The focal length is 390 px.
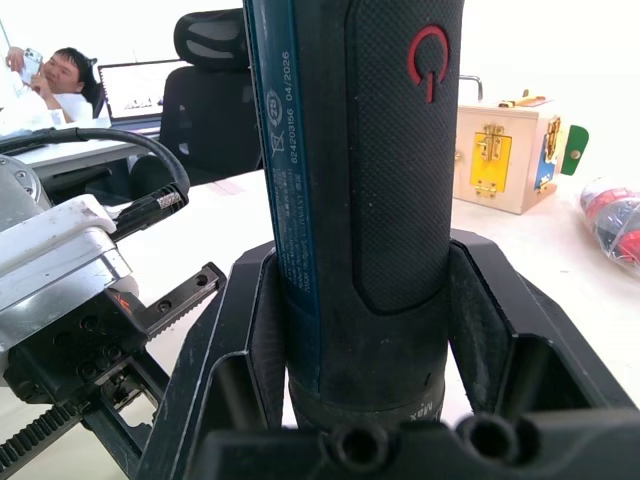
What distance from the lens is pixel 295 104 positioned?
0.204 ft

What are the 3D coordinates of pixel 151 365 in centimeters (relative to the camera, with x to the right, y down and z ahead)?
(-6.2, 4.8, 14.4)

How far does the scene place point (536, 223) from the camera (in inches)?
18.51

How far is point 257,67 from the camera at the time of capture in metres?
0.07

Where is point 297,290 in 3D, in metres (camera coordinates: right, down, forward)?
(-0.004, 0.011, 0.077)

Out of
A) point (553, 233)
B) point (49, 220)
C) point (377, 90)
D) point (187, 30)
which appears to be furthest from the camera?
point (187, 30)

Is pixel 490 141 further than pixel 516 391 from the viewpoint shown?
Yes

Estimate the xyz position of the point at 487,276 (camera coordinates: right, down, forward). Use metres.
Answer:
(0.030, 0.007, 0.069)

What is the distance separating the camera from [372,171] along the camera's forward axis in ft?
0.21

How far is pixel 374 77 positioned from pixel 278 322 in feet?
0.16

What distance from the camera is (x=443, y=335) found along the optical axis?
0.08 metres

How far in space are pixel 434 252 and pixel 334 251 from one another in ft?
0.07

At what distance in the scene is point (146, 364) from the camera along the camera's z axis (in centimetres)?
14.3

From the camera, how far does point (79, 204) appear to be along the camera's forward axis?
0.11 meters

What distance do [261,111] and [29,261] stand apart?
7.4 cm

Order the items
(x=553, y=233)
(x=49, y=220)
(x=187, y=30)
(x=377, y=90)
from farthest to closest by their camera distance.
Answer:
(x=187, y=30), (x=553, y=233), (x=49, y=220), (x=377, y=90)

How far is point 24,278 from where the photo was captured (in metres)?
0.10

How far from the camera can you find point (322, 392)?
3.27 inches

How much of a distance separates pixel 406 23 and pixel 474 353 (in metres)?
0.06

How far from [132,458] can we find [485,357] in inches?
4.97

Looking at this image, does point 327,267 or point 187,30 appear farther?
point 187,30

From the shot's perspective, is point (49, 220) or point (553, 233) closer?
point (49, 220)

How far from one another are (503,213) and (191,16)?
0.97 metres
